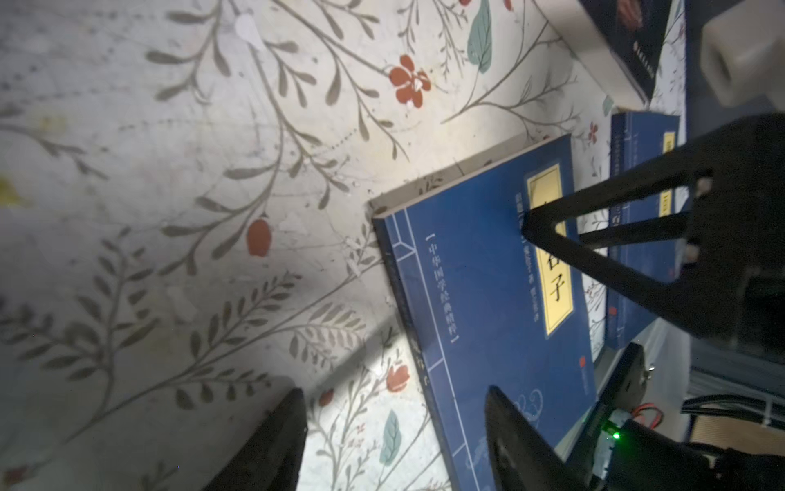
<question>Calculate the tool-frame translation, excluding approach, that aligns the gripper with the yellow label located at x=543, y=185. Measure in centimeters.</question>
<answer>8.2 cm right; 4.8 cm up.</answer>
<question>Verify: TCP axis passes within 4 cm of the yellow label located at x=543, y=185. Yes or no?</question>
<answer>No.</answer>
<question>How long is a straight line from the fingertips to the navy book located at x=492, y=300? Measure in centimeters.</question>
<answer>6.6 cm.</answer>
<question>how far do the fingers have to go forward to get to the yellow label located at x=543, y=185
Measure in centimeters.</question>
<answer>8.4 cm.</answer>
